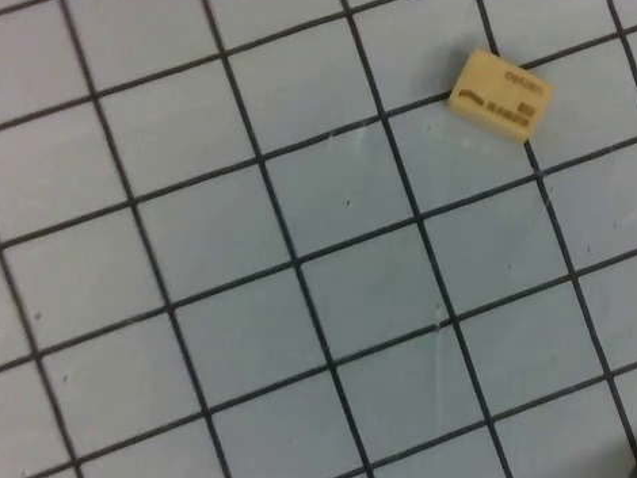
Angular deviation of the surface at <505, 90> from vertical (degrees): 88
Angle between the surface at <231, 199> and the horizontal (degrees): 0
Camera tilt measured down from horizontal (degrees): 82
